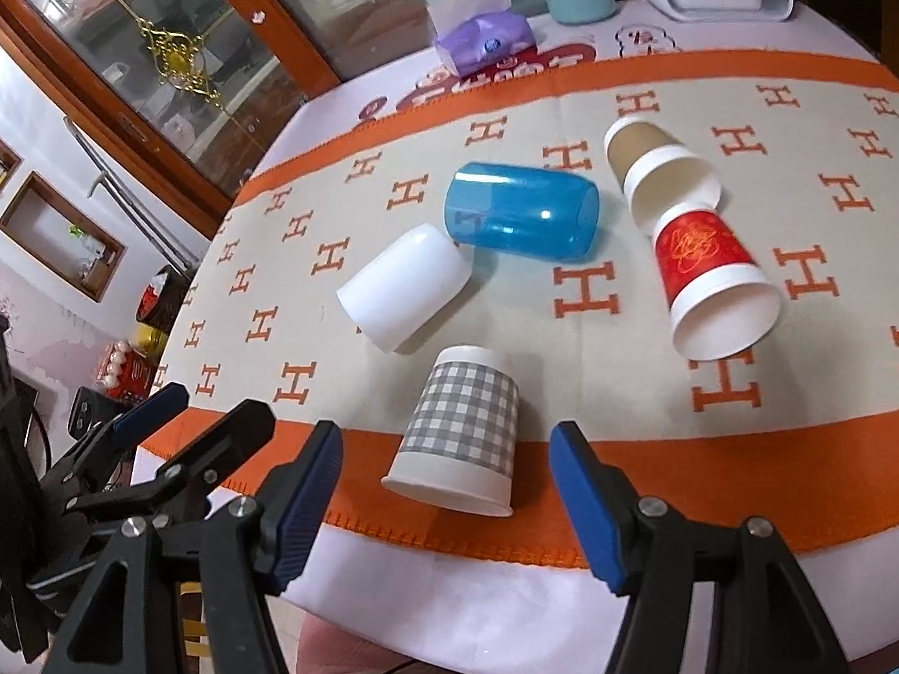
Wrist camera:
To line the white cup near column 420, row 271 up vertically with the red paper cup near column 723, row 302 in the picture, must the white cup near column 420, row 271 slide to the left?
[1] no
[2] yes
1
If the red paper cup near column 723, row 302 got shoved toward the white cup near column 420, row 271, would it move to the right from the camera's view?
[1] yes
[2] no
2
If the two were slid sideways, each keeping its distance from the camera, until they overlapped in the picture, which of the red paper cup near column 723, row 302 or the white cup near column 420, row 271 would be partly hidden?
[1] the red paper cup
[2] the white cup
2
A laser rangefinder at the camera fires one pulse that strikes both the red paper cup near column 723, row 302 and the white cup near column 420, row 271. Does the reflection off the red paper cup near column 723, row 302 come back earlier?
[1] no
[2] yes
2
